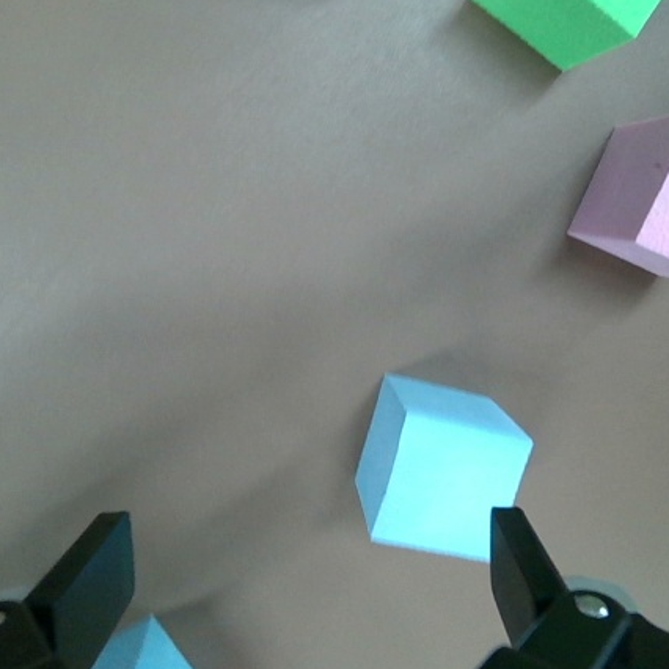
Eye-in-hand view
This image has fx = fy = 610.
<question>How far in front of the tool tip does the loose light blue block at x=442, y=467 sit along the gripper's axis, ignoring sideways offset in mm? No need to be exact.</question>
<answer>99 millimeters</answer>
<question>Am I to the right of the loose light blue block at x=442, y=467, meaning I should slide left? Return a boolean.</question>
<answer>False</answer>
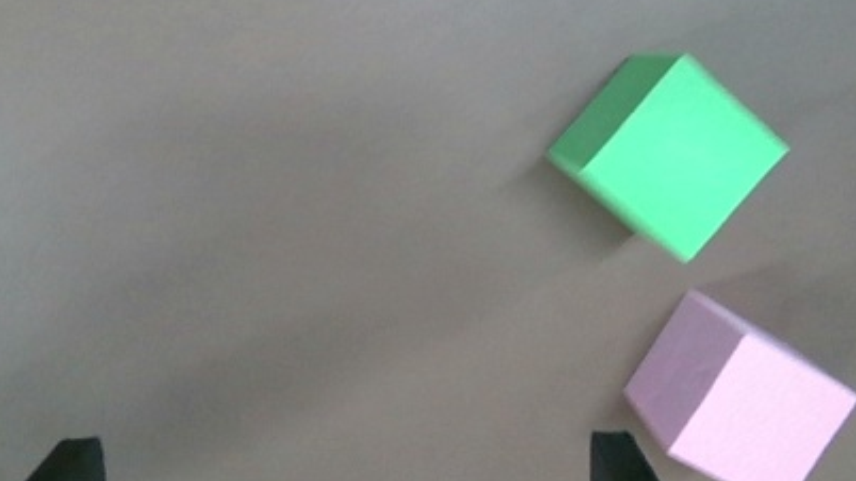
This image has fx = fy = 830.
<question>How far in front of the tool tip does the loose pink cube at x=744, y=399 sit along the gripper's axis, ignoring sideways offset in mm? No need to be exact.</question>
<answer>171 millimeters</answer>
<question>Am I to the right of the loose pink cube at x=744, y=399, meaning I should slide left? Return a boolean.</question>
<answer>False</answer>
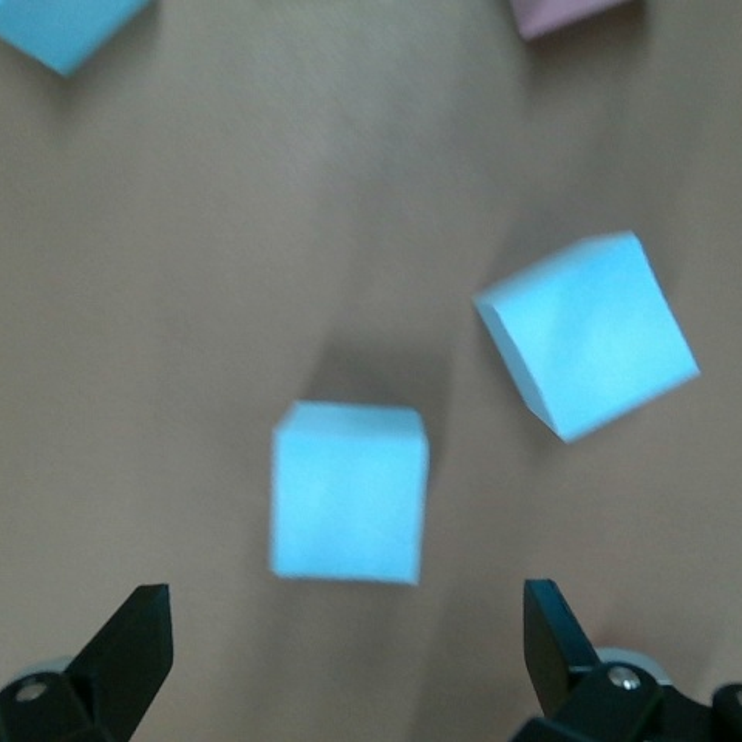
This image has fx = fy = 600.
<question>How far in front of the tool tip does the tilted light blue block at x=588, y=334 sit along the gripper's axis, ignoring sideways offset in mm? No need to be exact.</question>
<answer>75 millimeters</answer>
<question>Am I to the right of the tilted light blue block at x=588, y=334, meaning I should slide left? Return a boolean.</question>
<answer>False</answer>
